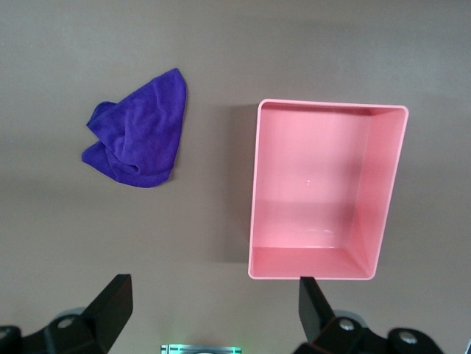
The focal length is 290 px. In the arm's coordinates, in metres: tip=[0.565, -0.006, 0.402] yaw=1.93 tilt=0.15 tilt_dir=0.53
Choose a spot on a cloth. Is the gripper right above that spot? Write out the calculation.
Cloth: at (137, 129)
Going straight down, the gripper lands at: (224, 154)
Error right in the picture ≈ -0.154 m
Error up in the picture ≈ 0.054 m
Picture right, in the arm's axes = (cos(yaw), sin(yaw)) = (cos(1.93), sin(1.93)) = (-0.352, 0.936)
Picture up, in the arm's axes = (-sin(yaw), cos(yaw)) = (-0.936, -0.352)
Move = error right × picture right + error up × picture up = -0.154 × (-0.352, 0.936) + 0.054 × (-0.936, -0.352) = (0.004, -0.163) m
New position = tip + move = (0.565, -0.006) + (0.004, -0.163) = (0.569, -0.169) m
Length of the move = √(0.004² + (-0.163)²) = 0.163 m
Lined up (within 0.02 m)? 0.163 ≥ 0.02, so no
